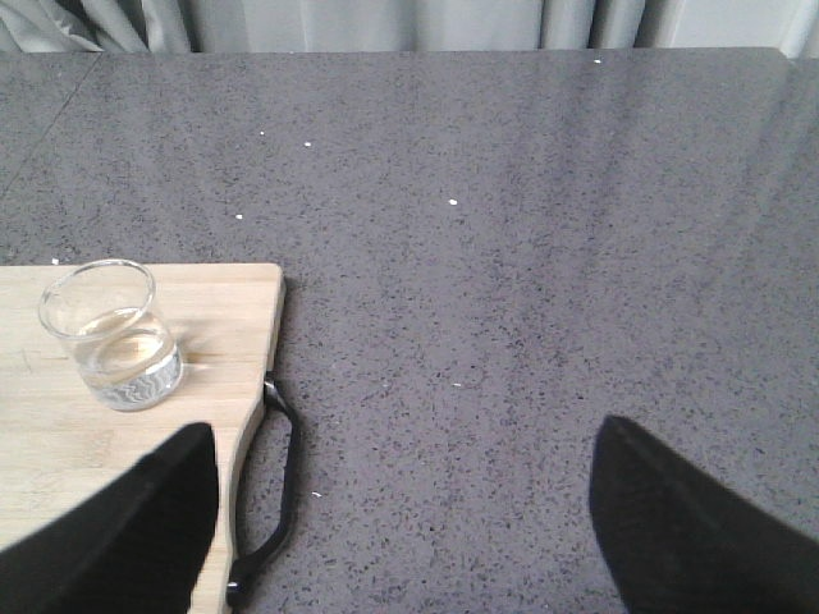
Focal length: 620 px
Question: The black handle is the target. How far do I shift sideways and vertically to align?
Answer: 6.9 cm to the left, 12.7 cm down

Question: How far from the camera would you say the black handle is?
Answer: 26.2 cm

